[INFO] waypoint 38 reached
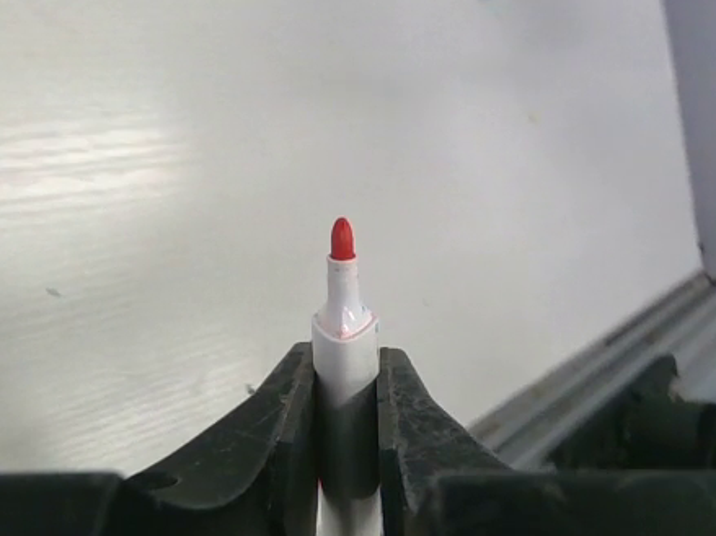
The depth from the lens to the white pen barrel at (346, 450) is 0.13 metres.
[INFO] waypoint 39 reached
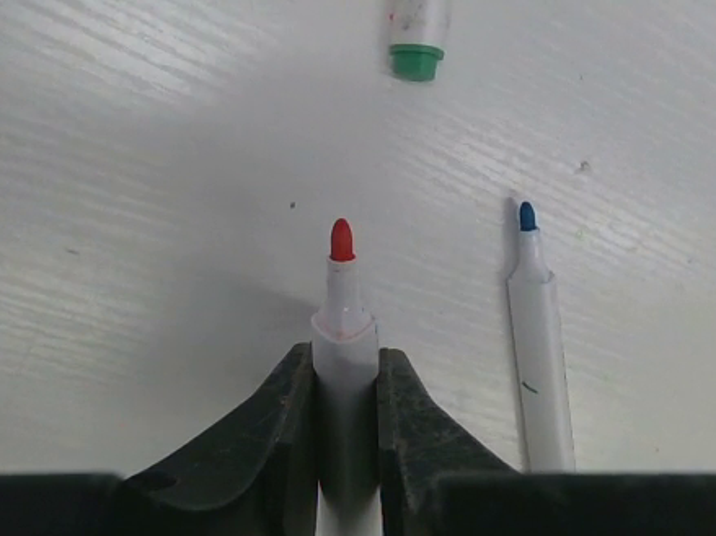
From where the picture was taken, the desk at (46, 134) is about 0.15 metres away.
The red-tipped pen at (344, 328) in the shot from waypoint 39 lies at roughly 0.12 metres from the camera.
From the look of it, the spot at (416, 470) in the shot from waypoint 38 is 0.08 metres from the camera.
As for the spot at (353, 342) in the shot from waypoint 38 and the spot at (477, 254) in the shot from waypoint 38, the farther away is the spot at (477, 254) in the shot from waypoint 38.
